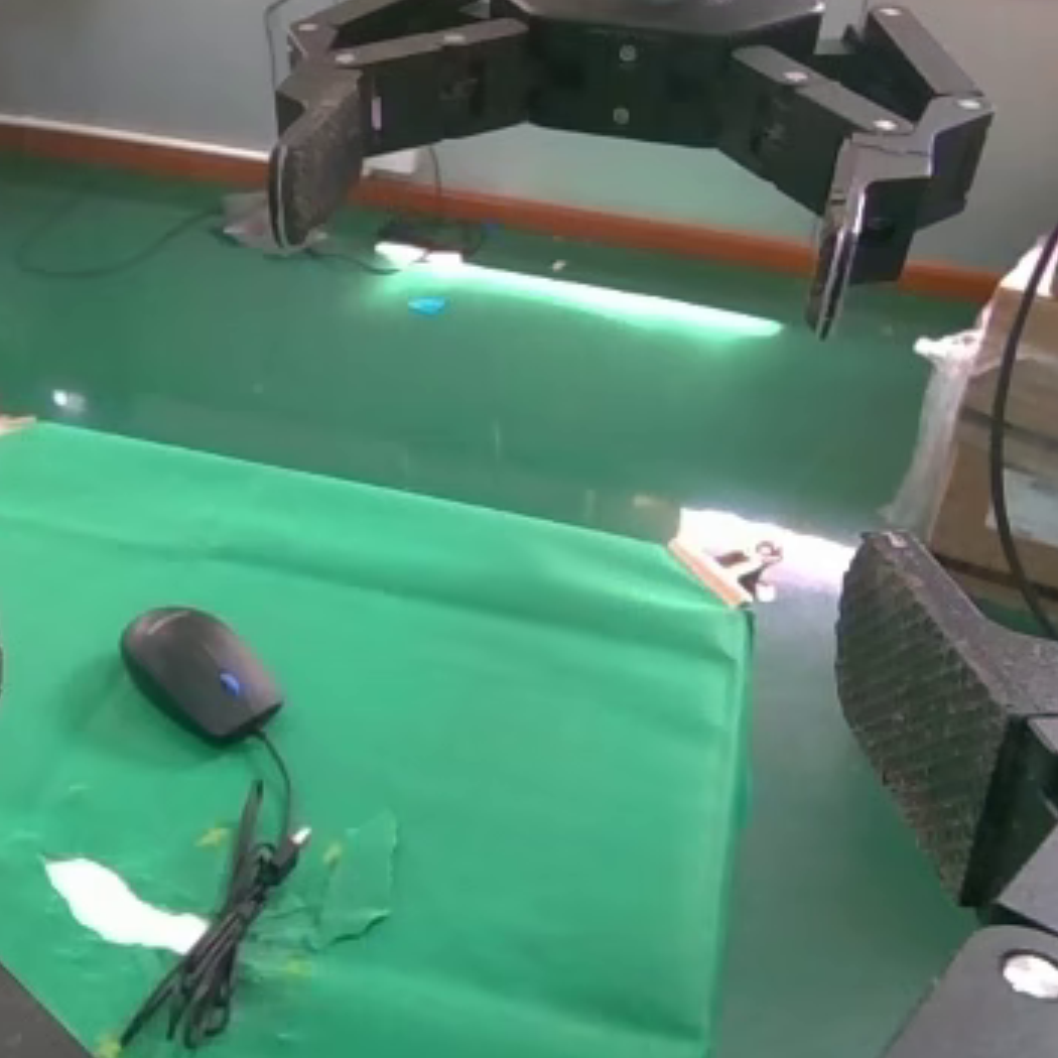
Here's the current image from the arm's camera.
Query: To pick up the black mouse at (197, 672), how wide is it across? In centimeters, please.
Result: 5.7
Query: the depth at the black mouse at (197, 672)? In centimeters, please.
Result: 70.5
